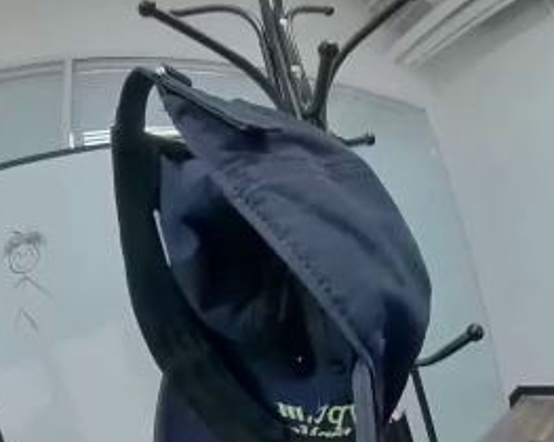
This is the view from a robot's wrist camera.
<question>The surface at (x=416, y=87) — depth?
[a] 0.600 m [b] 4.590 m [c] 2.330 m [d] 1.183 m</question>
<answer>[c]</answer>
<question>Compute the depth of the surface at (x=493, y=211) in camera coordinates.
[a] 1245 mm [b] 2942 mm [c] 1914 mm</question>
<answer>[c]</answer>
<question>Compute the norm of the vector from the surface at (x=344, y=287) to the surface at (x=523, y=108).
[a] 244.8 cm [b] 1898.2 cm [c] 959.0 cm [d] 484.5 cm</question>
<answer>[a]</answer>
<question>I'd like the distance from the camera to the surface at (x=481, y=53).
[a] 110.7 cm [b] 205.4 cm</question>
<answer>[b]</answer>
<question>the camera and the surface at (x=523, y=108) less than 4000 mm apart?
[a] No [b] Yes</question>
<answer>[b]</answer>
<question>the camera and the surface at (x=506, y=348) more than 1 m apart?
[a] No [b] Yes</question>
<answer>[b]</answer>
